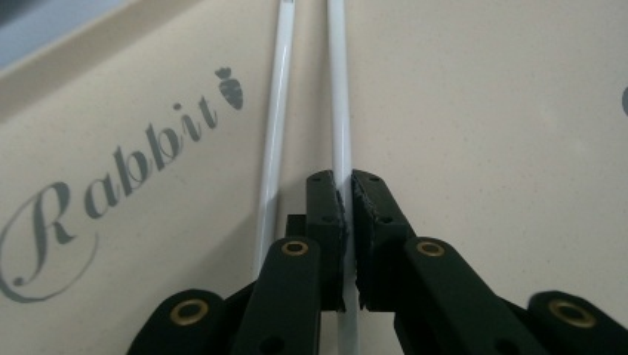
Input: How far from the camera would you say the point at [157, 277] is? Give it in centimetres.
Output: 10.5 centimetres
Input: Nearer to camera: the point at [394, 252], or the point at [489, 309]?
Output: The point at [489, 309]
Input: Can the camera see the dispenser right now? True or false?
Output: False
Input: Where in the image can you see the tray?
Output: [480, 111]
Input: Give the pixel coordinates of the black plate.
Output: No black plate visible
